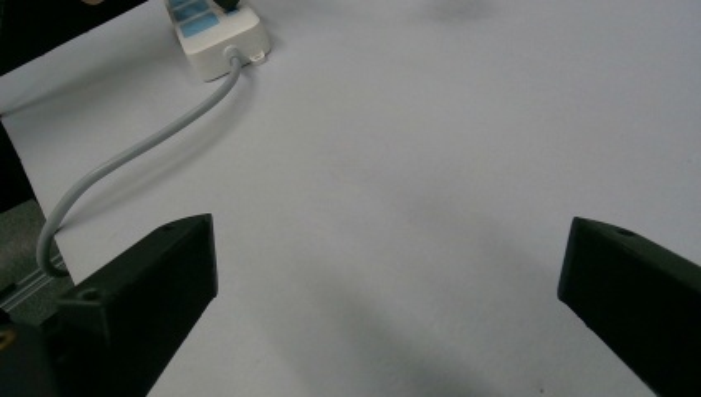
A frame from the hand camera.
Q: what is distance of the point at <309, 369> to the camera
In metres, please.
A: 0.154 metres.
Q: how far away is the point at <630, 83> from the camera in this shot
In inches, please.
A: 8.0 inches.
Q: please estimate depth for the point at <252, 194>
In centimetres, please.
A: 22.2 centimetres.
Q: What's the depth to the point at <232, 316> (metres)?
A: 0.177 metres.
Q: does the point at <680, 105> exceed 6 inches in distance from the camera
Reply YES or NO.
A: YES.
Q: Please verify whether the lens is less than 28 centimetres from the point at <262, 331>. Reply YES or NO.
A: YES.
